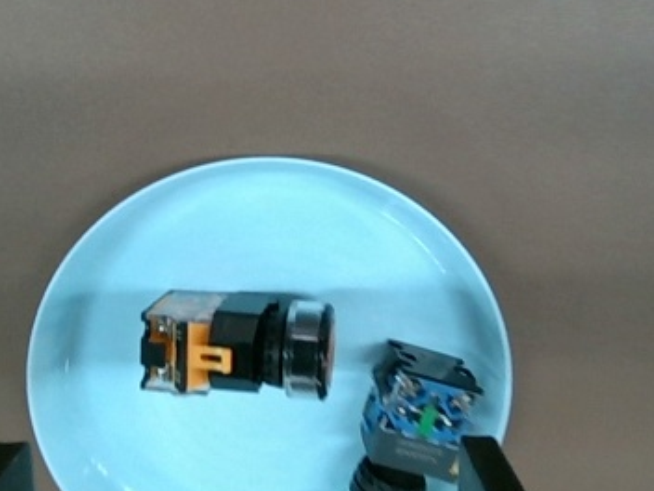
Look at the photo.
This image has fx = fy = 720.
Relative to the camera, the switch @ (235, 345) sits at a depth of 0.247 m.
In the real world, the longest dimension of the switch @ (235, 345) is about 0.067 m.
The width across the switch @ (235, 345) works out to 0.036 m.
